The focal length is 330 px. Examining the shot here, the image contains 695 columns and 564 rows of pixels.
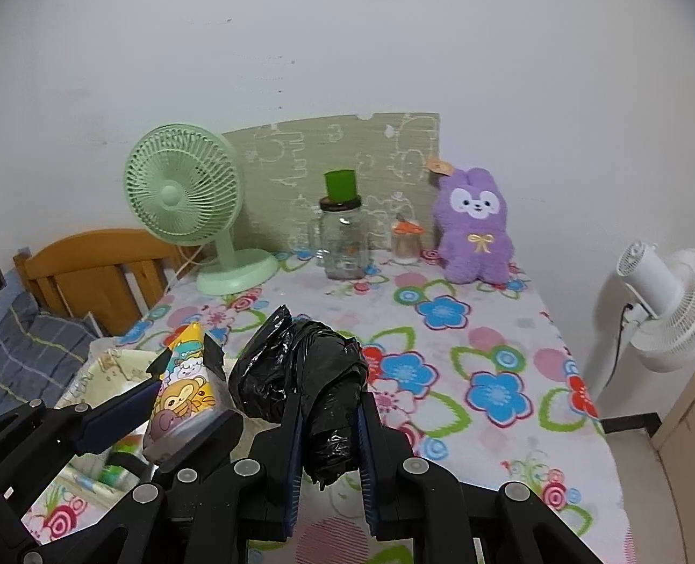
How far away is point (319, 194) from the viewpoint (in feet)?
2.182

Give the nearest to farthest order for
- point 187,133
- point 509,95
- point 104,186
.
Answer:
point 187,133 → point 509,95 → point 104,186

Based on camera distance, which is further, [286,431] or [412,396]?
[412,396]

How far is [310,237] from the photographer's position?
71.4 cm

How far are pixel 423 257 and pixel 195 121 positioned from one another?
0.564 metres

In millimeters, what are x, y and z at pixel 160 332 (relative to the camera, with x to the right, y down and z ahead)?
(-312, 79, 488)

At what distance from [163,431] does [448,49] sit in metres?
0.680

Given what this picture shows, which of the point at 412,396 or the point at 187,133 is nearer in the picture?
the point at 412,396

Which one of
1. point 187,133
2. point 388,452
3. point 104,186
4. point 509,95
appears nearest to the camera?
point 388,452

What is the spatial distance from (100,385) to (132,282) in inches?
26.43

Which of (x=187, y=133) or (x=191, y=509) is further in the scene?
(x=187, y=133)

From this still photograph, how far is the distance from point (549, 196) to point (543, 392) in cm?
45.2

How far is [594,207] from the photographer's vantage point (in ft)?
1.870

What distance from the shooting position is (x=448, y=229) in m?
0.554

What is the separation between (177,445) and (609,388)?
1201mm

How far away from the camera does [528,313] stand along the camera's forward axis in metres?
0.456

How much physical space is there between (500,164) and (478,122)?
0.311 ft

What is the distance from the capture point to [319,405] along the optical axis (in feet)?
0.339

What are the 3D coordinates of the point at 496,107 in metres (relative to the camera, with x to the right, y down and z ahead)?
(0.286, -0.341, 0.525)

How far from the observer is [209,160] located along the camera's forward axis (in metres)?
0.437

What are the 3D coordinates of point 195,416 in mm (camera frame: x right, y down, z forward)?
(-66, 57, 124)

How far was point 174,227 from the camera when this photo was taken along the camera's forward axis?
0.482 metres

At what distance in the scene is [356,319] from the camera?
0.478 meters
